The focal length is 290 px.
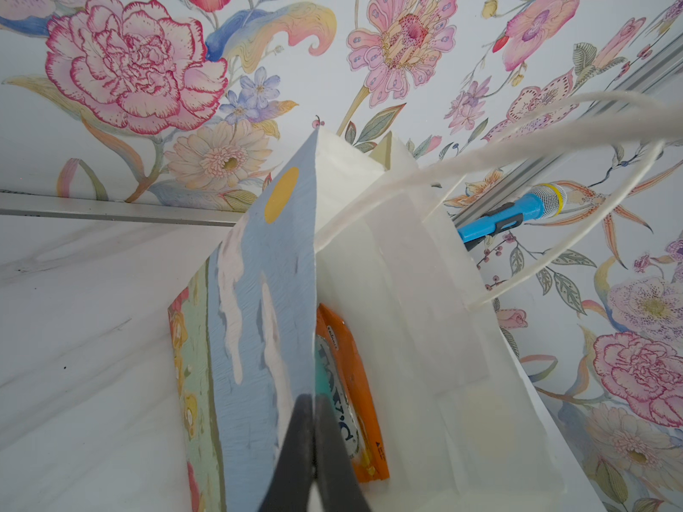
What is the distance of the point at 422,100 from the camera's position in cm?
45.5

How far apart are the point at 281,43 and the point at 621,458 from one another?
889 millimetres

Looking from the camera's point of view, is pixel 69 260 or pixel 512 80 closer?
pixel 69 260

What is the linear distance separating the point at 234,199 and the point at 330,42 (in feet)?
0.822

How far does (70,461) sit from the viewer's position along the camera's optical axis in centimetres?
21.8

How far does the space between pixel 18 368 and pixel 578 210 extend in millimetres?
904

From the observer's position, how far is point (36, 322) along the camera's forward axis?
24.5 centimetres

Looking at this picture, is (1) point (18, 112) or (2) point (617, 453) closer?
(1) point (18, 112)

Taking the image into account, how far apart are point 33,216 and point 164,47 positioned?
0.225 meters

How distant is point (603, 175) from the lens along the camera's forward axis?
62.6cm

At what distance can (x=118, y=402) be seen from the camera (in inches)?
9.91

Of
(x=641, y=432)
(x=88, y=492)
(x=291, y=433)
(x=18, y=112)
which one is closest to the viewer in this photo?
(x=291, y=433)

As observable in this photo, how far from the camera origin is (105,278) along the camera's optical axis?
0.294 m

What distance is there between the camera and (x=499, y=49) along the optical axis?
0.429 meters

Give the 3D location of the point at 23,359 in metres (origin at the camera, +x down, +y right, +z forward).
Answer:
(0.086, -0.280, 0.228)

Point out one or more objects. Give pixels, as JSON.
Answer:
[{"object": "paper bag", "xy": [262, 288]}]

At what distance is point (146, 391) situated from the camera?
268 millimetres

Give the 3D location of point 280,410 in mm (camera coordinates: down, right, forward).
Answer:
(54, -23, 107)
